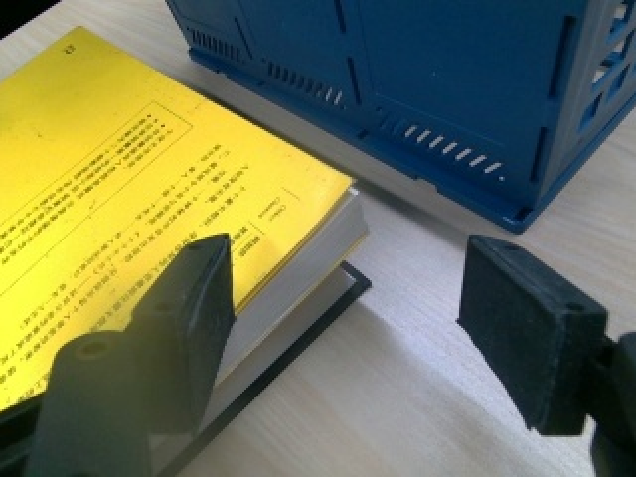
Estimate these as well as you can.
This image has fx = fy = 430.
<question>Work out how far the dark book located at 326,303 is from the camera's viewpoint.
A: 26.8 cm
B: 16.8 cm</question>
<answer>B: 16.8 cm</answer>
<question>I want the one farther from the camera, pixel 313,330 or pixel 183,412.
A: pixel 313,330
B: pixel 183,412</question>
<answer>A: pixel 313,330</answer>
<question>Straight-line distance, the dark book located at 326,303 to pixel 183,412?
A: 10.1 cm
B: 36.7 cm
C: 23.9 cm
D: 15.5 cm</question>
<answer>A: 10.1 cm</answer>
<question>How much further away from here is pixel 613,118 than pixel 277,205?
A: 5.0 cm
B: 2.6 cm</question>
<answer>A: 5.0 cm</answer>
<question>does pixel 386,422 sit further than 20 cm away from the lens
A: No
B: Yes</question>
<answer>A: No</answer>
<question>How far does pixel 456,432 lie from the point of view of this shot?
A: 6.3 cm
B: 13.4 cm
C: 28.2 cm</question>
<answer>B: 13.4 cm</answer>
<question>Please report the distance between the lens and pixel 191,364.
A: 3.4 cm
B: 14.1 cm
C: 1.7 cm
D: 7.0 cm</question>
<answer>D: 7.0 cm</answer>
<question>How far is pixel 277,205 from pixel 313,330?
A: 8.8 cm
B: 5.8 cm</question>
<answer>B: 5.8 cm</answer>
